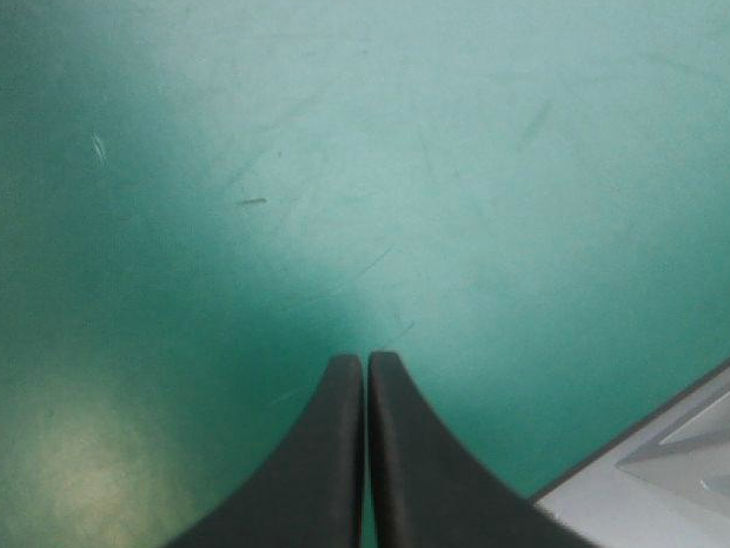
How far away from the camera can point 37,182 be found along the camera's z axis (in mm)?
183

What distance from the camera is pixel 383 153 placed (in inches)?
7.60

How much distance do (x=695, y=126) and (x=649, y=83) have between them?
22mm

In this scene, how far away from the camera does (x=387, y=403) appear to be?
95 millimetres

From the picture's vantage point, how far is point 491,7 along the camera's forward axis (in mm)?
199

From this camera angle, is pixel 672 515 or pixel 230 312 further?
pixel 672 515

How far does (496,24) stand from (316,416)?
161 mm

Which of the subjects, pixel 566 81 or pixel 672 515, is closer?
pixel 566 81

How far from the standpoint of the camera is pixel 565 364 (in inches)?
7.66

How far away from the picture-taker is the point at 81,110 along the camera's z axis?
0.185 m

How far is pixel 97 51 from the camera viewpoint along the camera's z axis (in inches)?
7.35

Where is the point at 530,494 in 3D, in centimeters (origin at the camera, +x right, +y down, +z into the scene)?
(5.3, 7.0, 19.2)

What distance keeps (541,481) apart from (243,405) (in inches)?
3.85

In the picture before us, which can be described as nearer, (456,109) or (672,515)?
(456,109)

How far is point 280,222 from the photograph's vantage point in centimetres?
18.9

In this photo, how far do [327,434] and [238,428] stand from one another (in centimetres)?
10.6

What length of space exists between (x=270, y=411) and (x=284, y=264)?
46mm

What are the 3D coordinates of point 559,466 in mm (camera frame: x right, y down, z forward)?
(62, 61, 193)

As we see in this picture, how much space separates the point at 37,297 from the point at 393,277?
111 millimetres

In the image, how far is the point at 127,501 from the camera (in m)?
0.180

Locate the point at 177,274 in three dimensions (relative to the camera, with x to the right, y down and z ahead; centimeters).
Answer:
(-6.0, 0.0, 18.5)
